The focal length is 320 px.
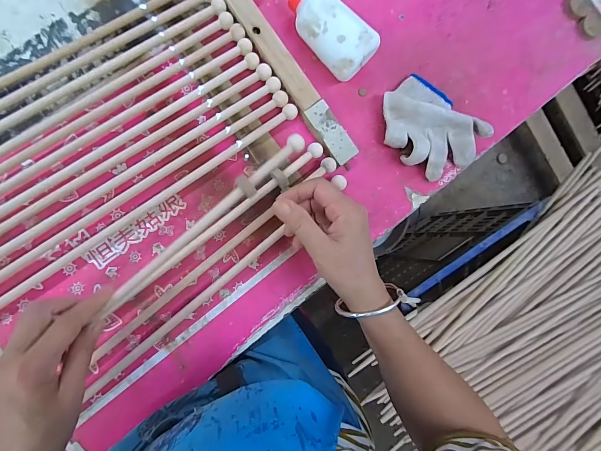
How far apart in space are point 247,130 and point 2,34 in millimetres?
296

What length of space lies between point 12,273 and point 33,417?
180mm

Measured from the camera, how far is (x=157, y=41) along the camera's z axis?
37.3cm

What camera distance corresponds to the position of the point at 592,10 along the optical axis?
0.512m

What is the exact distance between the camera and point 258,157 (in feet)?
1.315

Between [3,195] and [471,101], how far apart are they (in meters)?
0.597

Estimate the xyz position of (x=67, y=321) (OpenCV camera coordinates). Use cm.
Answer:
(-20.4, 8.3, 26.3)

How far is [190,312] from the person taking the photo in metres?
0.375

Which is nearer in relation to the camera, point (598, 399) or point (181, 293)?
point (181, 293)

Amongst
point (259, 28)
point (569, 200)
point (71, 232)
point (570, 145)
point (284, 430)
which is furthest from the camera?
point (570, 145)

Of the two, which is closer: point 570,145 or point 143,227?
point 143,227

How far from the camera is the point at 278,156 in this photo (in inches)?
13.52

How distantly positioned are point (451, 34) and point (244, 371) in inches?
20.62

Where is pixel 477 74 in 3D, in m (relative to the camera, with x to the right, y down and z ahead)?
(0.244, -0.213, 0.482)

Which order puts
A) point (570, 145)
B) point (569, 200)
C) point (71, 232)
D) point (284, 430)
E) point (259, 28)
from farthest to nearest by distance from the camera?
point (570, 145) > point (569, 200) > point (259, 28) > point (71, 232) > point (284, 430)

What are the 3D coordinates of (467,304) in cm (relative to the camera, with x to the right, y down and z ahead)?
(34.5, 16.6, 72.0)

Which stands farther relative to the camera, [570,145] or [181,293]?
[570,145]

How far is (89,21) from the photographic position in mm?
359

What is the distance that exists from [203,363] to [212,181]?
21.7 centimetres

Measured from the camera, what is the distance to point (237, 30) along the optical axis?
0.386 metres

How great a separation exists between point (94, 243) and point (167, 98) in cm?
19.2

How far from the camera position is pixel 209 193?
385 mm

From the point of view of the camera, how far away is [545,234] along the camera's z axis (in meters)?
0.768
